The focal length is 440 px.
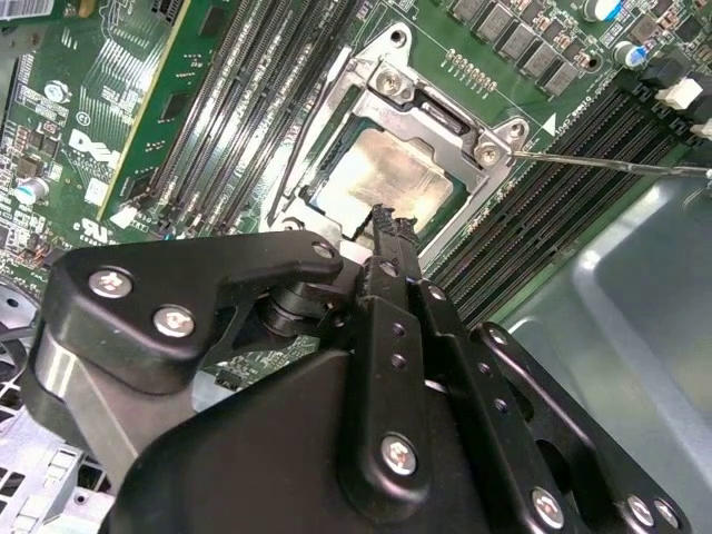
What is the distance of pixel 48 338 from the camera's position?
0.068 metres

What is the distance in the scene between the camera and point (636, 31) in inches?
5.73

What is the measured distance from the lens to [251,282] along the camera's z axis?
92 millimetres

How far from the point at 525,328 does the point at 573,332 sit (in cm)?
2.6

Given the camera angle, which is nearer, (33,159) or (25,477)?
(33,159)

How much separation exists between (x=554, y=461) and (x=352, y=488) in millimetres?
59

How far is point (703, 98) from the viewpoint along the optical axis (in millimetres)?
145

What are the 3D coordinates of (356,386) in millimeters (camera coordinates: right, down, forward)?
(0, 21, 75)

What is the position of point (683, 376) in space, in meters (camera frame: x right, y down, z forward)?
(0.105, 0.035, 0.139)

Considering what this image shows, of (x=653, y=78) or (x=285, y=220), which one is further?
(x=285, y=220)

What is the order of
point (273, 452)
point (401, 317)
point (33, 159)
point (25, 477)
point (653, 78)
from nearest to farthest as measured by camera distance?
point (273, 452) → point (401, 317) → point (653, 78) → point (33, 159) → point (25, 477)

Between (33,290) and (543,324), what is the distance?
0.240 metres

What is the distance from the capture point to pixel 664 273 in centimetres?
16.2

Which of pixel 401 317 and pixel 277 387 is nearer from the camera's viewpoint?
pixel 277 387

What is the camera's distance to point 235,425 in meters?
0.062

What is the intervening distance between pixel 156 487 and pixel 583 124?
6.85 inches

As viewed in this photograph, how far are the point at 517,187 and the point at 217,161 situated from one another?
0.120 m

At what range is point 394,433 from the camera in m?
0.066

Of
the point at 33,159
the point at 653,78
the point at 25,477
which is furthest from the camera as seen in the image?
the point at 25,477

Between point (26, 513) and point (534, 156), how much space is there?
271mm

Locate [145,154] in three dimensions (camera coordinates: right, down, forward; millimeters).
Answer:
(-71, -38, 148)

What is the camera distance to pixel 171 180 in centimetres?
17.4

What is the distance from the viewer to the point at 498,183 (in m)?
0.176
